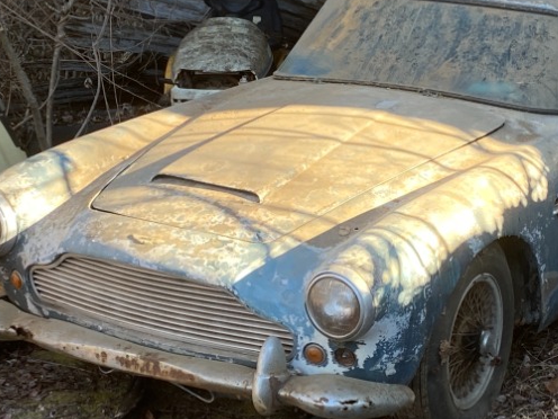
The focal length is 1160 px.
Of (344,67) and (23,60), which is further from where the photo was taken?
(23,60)

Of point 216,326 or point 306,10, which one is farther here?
point 306,10

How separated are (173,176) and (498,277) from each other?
1386mm

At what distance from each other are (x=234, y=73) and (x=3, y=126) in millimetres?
2260

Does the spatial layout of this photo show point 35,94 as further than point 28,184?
Yes

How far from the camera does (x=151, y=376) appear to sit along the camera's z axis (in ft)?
14.1

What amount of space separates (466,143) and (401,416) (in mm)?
1218

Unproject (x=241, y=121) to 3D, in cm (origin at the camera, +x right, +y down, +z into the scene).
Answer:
(-17, -40, 531)

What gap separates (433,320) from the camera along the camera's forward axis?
420 centimetres

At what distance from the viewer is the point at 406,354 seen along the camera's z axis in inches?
162

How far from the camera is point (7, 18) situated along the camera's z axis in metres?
8.23

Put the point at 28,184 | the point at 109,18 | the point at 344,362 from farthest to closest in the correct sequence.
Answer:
1. the point at 109,18
2. the point at 28,184
3. the point at 344,362

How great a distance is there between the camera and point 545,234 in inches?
187

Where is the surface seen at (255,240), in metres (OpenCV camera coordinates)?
(-0.08, 0.11, 4.27)

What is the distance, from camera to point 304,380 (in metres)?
4.05

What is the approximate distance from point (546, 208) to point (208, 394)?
1594mm

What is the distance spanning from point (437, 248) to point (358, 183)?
535 mm

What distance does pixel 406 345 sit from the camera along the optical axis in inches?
162

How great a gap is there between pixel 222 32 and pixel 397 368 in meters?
4.64

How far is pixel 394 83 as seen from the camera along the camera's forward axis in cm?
550

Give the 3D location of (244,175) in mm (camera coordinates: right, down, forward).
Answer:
(-136, -138, 4686)

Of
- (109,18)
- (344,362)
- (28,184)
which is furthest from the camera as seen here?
(109,18)

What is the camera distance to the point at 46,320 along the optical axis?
469 cm
